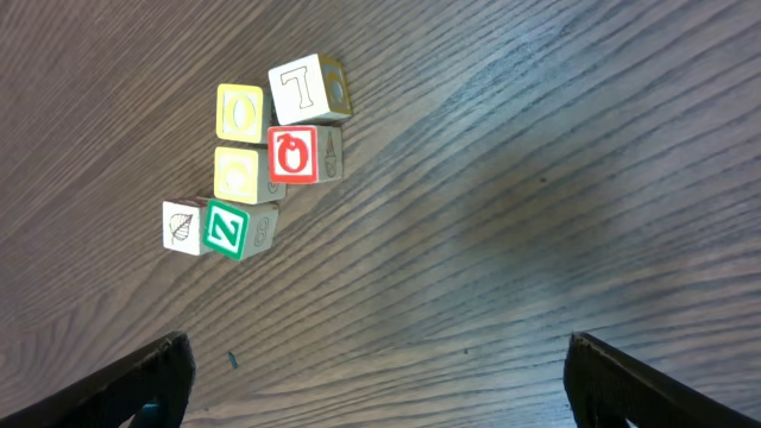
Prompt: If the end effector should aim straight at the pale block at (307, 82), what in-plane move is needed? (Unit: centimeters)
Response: left by 3.5, up by 5.0

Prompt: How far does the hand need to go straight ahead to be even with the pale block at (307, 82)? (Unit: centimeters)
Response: 12.9

